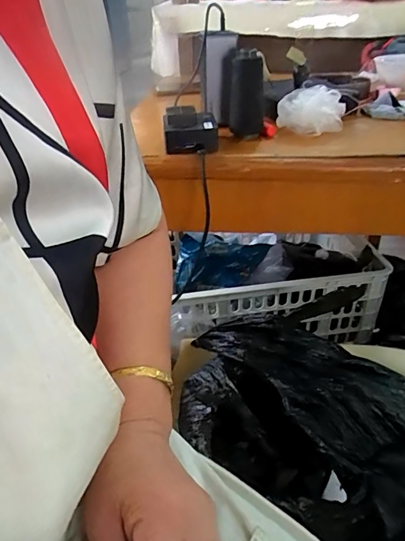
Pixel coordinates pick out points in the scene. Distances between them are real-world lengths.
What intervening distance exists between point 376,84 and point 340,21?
1.021 feet

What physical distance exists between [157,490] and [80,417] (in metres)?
0.071

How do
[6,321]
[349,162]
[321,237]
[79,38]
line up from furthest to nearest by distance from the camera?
1. [321,237]
2. [349,162]
3. [79,38]
4. [6,321]

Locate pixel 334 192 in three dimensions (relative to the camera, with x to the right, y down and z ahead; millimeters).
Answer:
(180, -106, 580)

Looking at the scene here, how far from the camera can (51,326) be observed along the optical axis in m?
0.189

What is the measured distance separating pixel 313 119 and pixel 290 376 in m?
0.385

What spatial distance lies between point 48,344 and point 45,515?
87mm

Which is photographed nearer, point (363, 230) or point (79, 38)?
point (79, 38)

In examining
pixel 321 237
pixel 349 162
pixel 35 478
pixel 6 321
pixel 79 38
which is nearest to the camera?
pixel 6 321

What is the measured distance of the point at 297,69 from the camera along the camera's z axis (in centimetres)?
64.6

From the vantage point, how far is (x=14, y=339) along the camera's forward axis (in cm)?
17.7

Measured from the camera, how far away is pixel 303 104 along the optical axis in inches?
23.57

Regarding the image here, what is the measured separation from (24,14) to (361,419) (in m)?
0.633

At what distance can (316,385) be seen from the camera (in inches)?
25.75

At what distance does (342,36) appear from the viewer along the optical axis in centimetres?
102.4

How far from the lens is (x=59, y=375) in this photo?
0.197 metres

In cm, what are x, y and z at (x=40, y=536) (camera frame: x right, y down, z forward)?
(-7.8, 12.8, 20.5)

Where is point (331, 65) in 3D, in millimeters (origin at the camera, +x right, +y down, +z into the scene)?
(307, -486, 1012)

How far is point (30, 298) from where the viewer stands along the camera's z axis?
180 mm

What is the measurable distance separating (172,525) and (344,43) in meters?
1.078

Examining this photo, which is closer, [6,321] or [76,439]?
[6,321]

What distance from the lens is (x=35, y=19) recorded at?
20.1 cm

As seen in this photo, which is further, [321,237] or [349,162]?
[321,237]
